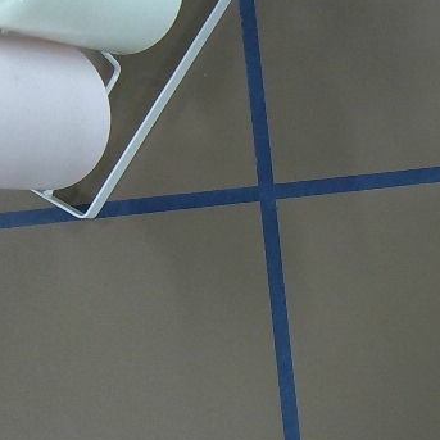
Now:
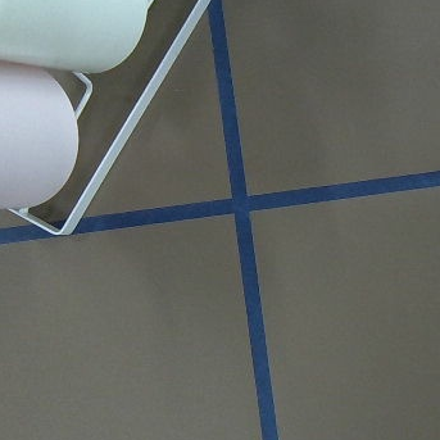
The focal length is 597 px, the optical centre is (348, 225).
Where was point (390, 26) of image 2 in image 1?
[423, 15]
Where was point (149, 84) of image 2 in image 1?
[177, 67]
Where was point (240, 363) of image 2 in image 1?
[262, 353]
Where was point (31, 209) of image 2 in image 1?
[56, 192]
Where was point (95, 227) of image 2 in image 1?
[119, 212]
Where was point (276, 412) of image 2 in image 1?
[297, 403]
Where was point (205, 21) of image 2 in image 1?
[236, 3]
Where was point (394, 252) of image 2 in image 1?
[421, 244]
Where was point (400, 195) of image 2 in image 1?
[429, 187]
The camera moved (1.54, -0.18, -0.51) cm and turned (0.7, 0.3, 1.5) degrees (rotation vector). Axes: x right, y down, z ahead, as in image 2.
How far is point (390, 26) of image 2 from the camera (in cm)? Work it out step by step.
In image 1: (423, 15)
Lens distortion: small
Corrected for the turn = (423, 15) rotated by (-0.7, -0.3, -1.5) degrees = (414, 21)
Disparity in x = 414 - 390 = 24 px
Pixels from centre = 414 - 348 = 66 px
Depth = (focal length × move right - pixels from centre × move ahead) / disparity = (597 × 1.54 - 66 × (-0.51)) / 24 = (919.38 - (-33.66)) / 24 = 953.04 / 24 = 39.7 cm
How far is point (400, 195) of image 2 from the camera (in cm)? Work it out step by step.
In image 1: (429, 187)
Lens distortion: small
Corrected for the turn = (429, 187) rotated by (-0.7, -0.3, -1.5) degrees = (425, 192)
Disparity in x = 425 - 400 = 25 px
Pixels from centre = 425 - 348 = 77 px
Depth = (focal length × move right - pixels from centre × move ahead) / disparity = (597 × 1.54 - 77 × (-0.51)) / 25 = (919.38 - (-39.27)) / 25 = 958.65 / 25 = 38.3 cm
